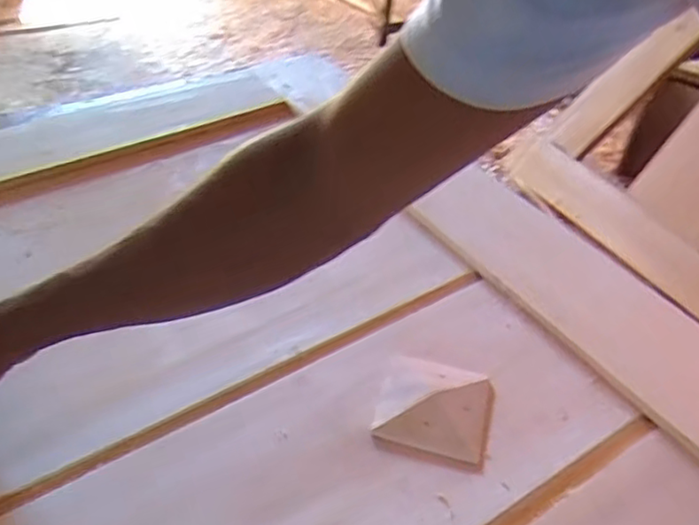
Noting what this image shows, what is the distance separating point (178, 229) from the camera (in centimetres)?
39.8

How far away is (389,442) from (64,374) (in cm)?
29.1

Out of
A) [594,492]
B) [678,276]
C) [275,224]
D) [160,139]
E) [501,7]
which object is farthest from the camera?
[678,276]

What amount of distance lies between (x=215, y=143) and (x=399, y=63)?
58.6 centimetres

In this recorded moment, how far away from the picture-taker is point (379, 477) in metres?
0.493

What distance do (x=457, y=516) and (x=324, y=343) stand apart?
19.5 centimetres

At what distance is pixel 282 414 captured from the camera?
1.755ft

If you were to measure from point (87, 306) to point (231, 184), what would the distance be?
133 mm

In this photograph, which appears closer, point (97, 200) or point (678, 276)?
point (97, 200)

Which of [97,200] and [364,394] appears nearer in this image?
[364,394]

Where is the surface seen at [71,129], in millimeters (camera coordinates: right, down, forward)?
(-371, -177, 819)

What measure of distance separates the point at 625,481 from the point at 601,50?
36.3cm

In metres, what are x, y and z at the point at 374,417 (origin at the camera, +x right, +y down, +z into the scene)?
(0.021, 0.130, 0.530)

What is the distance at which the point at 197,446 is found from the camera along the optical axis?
1.670 ft

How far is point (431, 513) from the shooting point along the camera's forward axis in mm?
473

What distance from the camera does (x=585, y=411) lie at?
0.554 m

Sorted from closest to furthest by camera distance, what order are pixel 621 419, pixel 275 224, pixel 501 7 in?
pixel 501 7 → pixel 275 224 → pixel 621 419

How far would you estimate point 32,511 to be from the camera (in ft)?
1.495

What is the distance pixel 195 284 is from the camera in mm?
407

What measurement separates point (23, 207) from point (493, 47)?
2.054 feet

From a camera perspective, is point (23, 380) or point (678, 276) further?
point (678, 276)

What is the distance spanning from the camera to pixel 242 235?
39.3cm

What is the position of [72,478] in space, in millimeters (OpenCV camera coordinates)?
(-217, 169, 481)
